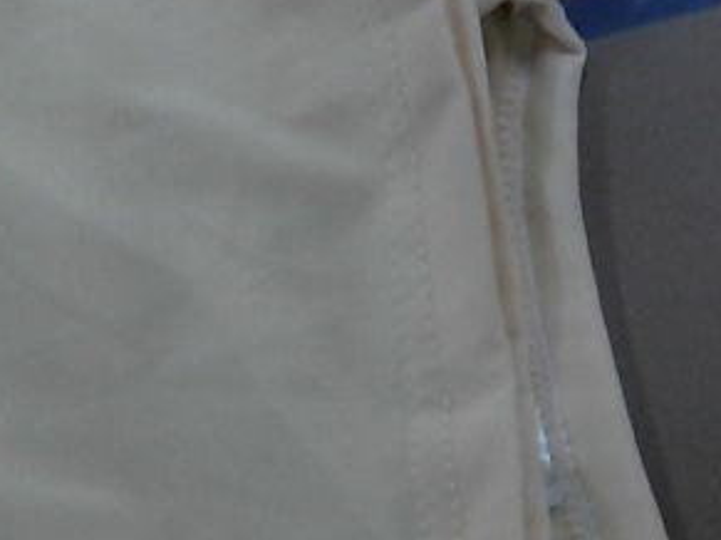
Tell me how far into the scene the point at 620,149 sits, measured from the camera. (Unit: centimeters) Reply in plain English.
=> The depth of the point at 620,149 is 22.7 centimeters.
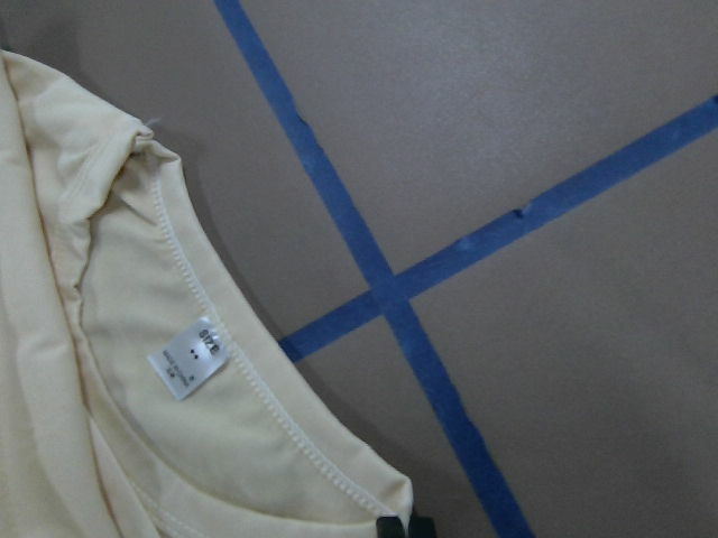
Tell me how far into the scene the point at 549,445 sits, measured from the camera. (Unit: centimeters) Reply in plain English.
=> The depth of the point at 549,445 is 15.7 centimeters.
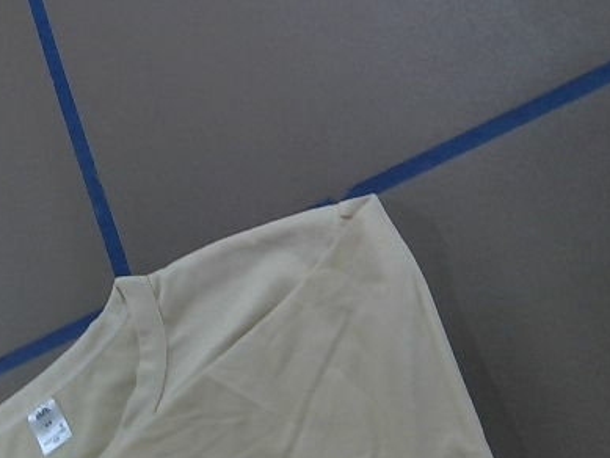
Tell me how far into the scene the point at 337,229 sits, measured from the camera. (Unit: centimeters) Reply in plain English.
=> The depth of the point at 337,229 is 38.2 centimeters.
